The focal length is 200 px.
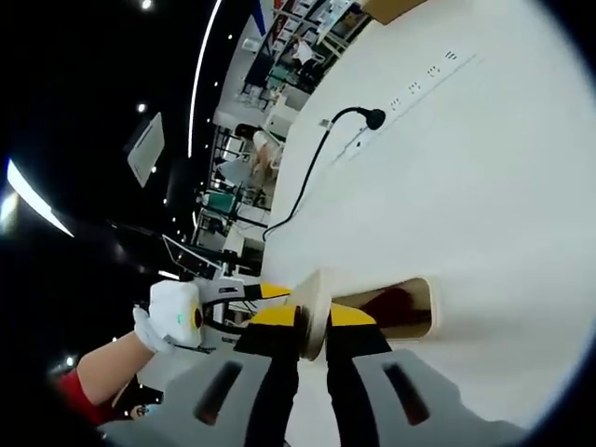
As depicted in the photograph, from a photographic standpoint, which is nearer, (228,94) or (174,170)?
(174,170)

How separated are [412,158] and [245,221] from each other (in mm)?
1852

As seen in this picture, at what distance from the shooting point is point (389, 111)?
0.261 meters

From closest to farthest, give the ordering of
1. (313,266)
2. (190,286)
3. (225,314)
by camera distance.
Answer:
(190,286)
(313,266)
(225,314)

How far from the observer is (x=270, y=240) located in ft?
2.080

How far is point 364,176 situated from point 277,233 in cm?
37.7

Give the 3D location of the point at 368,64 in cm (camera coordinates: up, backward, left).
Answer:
(38.2, -36.8, -15.0)

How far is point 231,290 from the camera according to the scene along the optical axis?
22.9 centimetres

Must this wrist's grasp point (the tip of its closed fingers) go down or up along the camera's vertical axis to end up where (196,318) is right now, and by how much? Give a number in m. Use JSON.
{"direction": "down", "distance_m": 0.048}

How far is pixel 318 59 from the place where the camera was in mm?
3243

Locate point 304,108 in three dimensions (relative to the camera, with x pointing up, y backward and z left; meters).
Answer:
(0.502, -0.814, 0.017)

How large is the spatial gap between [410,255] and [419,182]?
7.8 centimetres

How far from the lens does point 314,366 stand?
23.7 centimetres

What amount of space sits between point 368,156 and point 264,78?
4.181 metres

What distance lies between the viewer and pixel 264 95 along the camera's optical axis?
16.312 ft

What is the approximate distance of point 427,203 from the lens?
17.1 cm

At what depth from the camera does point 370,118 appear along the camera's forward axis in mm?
276

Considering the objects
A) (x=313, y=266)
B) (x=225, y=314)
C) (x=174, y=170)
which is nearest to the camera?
(x=313, y=266)

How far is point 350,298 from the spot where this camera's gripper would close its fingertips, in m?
0.095

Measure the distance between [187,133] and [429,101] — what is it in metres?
5.607

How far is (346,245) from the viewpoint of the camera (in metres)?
0.274

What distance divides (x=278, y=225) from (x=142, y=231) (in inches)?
24.75

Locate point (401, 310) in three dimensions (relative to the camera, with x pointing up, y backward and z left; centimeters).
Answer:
(-8.6, -15.1, -8.5)

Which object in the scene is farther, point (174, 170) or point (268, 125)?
point (268, 125)

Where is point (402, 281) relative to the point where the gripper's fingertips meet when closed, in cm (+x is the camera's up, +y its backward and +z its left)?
(-0.1, -2.2, -7.0)

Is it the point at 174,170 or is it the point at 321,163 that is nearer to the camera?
the point at 321,163

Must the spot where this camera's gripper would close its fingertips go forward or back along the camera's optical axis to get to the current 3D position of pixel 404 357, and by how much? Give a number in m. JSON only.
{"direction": "back", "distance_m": 0.076}
